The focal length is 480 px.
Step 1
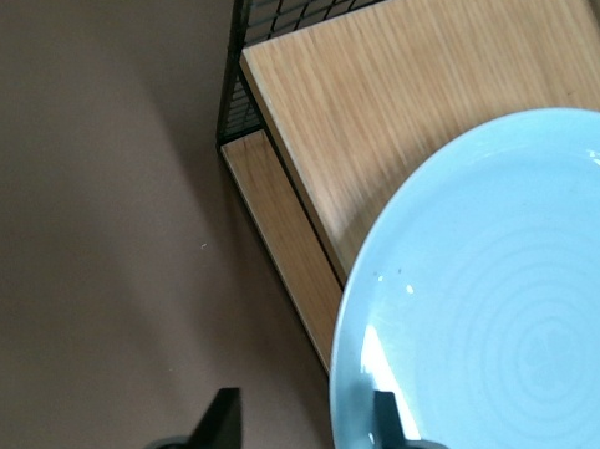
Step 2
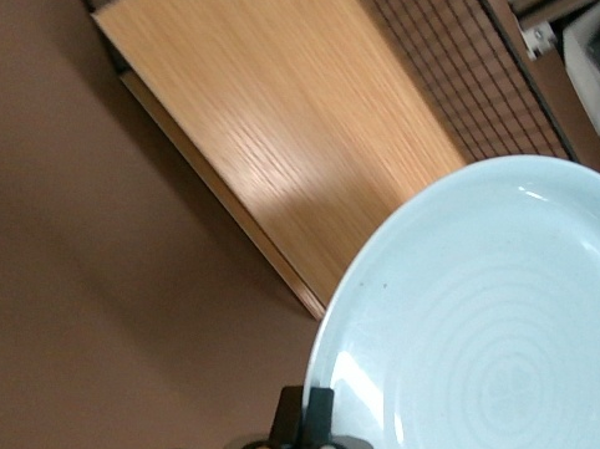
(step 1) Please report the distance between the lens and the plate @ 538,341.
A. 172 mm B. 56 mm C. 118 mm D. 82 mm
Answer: A
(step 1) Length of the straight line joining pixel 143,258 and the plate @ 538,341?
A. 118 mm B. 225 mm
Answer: B
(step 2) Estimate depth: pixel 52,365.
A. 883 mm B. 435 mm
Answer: B
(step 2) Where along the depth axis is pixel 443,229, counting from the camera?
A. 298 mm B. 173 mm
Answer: B
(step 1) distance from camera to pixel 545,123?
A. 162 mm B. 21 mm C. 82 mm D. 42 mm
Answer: A
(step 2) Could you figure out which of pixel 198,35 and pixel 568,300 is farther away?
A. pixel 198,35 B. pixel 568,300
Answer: A
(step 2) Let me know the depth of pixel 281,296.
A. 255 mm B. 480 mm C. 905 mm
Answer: B
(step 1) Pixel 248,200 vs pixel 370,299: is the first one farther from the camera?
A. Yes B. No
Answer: A
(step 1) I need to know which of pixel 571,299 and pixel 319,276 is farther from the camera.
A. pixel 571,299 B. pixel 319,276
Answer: B
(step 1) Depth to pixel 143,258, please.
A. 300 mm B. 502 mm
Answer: A
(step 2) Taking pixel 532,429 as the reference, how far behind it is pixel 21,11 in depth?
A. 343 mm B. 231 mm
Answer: B
